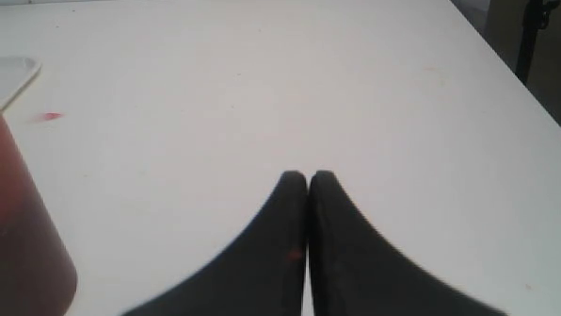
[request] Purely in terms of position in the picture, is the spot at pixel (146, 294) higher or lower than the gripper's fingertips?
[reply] lower
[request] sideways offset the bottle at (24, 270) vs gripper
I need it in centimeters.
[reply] 14.9 cm to the left
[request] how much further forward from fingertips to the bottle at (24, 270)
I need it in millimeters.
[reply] 106 mm
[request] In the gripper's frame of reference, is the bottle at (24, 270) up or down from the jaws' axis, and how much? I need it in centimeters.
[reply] 10.0 cm down
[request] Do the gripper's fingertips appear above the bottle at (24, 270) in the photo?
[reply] yes
